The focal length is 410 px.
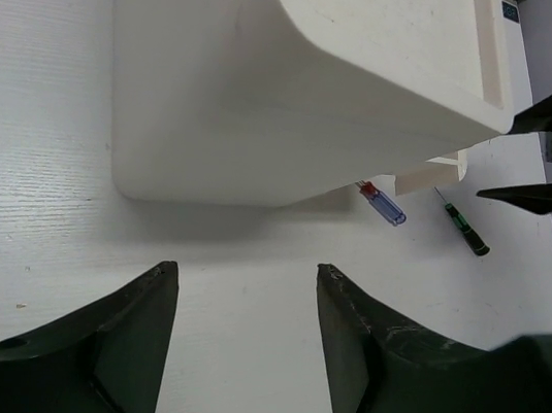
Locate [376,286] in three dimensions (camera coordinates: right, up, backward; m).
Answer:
(0.125, -0.101, -0.507)

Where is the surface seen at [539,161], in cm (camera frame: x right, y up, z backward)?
(49.0, 8.4, -77.2)

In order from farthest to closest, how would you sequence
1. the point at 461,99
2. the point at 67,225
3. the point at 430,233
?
the point at 430,233, the point at 67,225, the point at 461,99

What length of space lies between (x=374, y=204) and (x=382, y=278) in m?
0.095

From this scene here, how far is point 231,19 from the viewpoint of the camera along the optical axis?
15.8cm

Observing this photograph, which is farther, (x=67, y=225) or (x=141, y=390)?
(x=67, y=225)

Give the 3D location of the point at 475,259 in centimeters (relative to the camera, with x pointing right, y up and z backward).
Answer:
(30.3, -8.0, -62.2)

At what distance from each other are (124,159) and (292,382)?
28.3 centimetres

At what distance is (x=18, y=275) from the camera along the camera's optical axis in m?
0.311

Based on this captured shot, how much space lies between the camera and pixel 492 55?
0.261 metres

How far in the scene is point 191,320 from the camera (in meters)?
0.378

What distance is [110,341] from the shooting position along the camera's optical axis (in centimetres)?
8.3

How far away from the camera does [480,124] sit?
22.1 cm

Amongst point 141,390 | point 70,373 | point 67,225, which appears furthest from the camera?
point 67,225

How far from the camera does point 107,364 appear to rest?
8.2 centimetres

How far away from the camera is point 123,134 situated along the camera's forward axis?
32.6 centimetres

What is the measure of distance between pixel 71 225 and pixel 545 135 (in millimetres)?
531

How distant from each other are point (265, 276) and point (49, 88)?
0.271 m

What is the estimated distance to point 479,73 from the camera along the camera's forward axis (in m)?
0.261

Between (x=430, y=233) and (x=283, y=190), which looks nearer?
(x=283, y=190)

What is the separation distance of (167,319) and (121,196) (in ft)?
0.851

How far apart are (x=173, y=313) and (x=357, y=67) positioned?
11.2 centimetres

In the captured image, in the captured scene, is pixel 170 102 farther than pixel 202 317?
No
